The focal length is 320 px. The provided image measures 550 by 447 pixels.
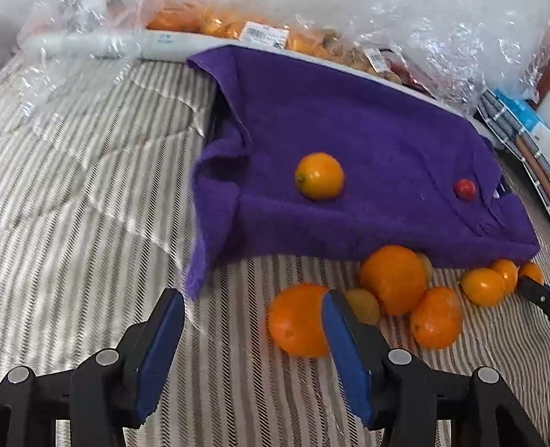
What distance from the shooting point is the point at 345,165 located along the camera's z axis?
0.860 feet

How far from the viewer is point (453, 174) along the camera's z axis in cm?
30.0

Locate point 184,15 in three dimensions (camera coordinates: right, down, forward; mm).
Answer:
(-112, -268, 331)

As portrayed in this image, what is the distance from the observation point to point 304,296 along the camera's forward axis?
0.151 metres

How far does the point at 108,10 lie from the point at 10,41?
32.3 cm

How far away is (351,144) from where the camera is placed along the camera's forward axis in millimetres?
283

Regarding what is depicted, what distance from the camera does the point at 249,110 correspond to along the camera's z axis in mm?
268

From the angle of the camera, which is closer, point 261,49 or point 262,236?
point 262,236

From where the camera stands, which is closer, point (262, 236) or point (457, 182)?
point (262, 236)

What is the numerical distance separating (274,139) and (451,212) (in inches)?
7.09

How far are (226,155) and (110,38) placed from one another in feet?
0.698

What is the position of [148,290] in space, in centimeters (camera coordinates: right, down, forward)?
(-6.9, 3.7, 16.0)

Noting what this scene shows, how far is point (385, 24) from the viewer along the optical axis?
36.2 centimetres

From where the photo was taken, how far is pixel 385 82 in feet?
1.121

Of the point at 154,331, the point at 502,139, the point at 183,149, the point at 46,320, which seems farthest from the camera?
the point at 502,139

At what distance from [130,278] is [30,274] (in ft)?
0.208

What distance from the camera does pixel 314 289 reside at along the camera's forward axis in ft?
0.505

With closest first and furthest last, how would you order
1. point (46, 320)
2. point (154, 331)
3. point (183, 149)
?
point (154, 331) < point (46, 320) < point (183, 149)

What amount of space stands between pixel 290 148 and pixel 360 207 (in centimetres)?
7.4

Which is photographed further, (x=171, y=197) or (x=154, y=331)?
(x=171, y=197)

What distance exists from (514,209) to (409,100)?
176 mm

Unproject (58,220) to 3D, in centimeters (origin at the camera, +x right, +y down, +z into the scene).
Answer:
(-13.6, -0.1, 16.5)

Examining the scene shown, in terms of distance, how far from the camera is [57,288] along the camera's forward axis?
14.2 centimetres
